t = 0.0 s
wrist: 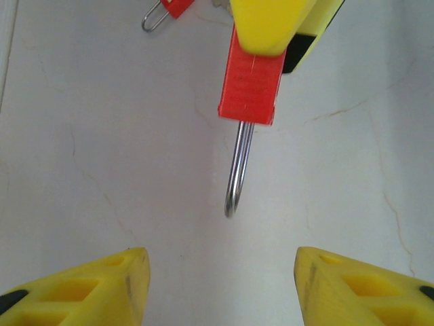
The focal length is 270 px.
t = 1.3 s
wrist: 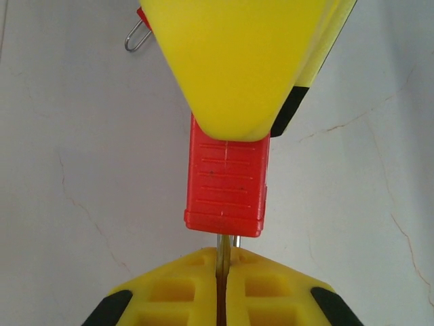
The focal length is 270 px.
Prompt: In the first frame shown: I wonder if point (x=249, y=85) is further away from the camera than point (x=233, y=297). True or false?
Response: False.

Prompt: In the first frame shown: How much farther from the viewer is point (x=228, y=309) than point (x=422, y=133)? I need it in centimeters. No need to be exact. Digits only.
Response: 5

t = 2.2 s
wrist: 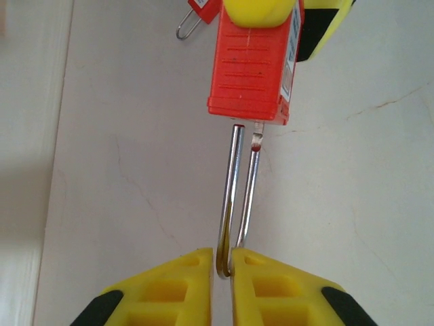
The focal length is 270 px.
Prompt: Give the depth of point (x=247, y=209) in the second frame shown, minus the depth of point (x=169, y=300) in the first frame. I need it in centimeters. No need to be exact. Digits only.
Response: -22

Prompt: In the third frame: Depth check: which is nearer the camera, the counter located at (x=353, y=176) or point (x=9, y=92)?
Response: counter located at (x=353, y=176)

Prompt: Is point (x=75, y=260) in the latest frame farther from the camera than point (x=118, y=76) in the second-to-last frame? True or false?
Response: True.

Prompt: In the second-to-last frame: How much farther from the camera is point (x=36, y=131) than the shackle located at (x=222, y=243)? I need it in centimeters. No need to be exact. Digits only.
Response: 34

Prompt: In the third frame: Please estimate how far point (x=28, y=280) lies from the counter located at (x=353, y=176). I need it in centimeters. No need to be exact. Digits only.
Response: 59

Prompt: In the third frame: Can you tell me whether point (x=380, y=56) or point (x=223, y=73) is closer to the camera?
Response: point (x=223, y=73)

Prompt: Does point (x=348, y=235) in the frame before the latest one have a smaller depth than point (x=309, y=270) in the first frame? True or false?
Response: False.

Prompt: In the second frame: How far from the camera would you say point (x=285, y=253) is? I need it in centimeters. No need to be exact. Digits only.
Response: 22

